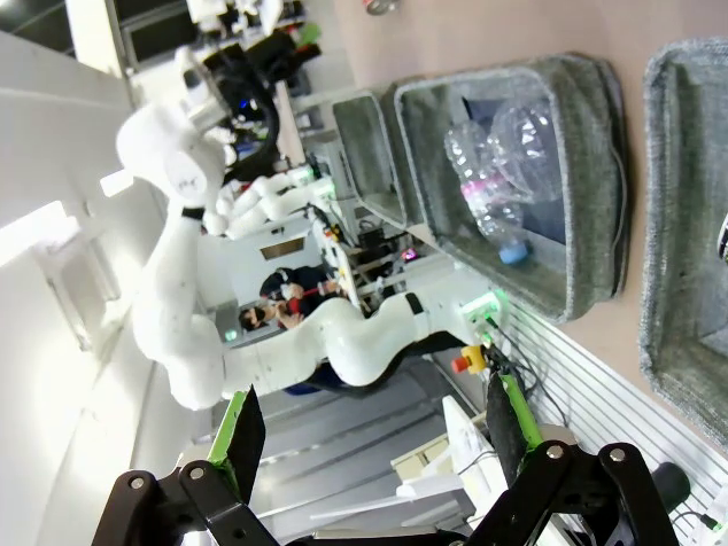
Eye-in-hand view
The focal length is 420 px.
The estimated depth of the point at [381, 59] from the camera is 70 cm.
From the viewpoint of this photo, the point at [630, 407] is 56 cm away.
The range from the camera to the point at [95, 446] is 203 cm.
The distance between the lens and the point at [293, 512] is 320 cm.
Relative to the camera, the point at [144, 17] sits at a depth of 497 cm.
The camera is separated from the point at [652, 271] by 22 cm.
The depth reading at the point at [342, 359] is 81 cm.
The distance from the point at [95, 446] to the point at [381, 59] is 256 cm.
